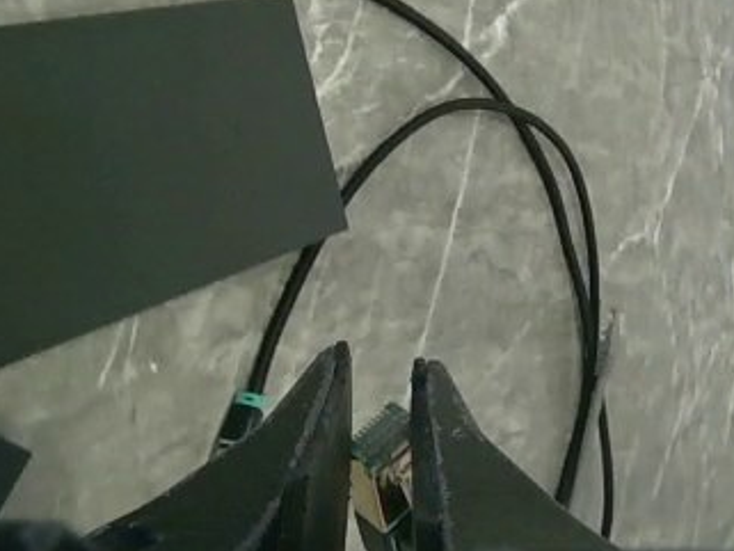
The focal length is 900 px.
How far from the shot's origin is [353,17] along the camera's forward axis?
420 millimetres

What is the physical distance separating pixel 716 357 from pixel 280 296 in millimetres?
453

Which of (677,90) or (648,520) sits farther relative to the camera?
(677,90)

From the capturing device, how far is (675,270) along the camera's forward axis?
2.142 feet

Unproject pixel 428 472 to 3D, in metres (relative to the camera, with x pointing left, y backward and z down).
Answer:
(-0.007, -0.096, 0.021)

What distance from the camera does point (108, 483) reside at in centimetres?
32.6

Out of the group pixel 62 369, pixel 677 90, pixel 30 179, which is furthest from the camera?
pixel 677 90

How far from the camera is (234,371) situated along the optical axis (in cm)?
36.7

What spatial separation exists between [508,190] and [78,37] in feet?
0.899

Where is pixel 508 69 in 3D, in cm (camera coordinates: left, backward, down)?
(-8.1, -50.8, -11.8)

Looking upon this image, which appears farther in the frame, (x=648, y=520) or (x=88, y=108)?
(x=648, y=520)

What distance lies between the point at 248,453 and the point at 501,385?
405 mm

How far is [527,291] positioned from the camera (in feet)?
1.689

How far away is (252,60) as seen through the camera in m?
0.346

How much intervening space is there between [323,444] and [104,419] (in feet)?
0.789

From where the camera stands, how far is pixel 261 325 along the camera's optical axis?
377mm

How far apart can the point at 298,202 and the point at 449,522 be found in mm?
287

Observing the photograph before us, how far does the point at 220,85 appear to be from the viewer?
0.334m

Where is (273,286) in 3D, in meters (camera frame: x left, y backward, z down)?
(0.039, -0.381, 0.005)

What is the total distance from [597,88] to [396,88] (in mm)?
198

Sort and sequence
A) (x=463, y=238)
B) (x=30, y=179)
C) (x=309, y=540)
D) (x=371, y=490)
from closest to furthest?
1. (x=309, y=540)
2. (x=371, y=490)
3. (x=30, y=179)
4. (x=463, y=238)

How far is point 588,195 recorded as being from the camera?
56.6 centimetres
